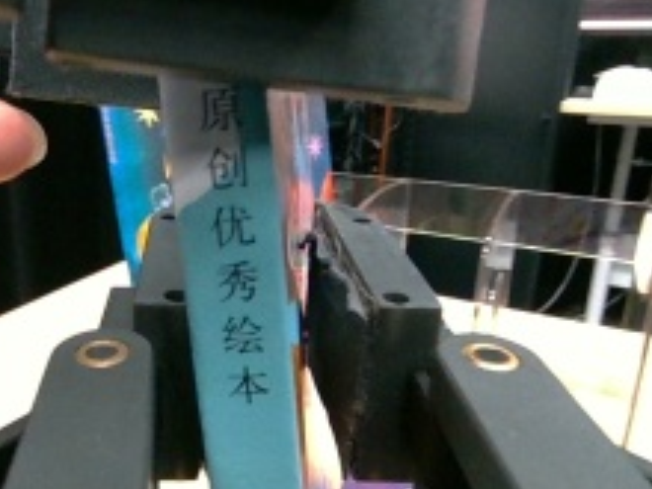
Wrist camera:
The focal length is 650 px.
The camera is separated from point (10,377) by 0.423 m.
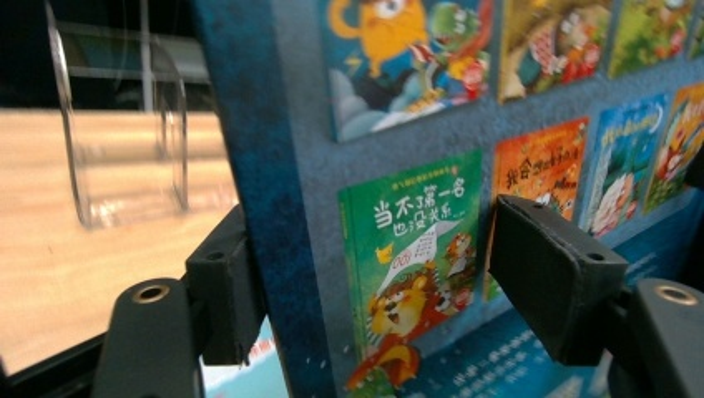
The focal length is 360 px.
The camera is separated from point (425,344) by 0.100 m.
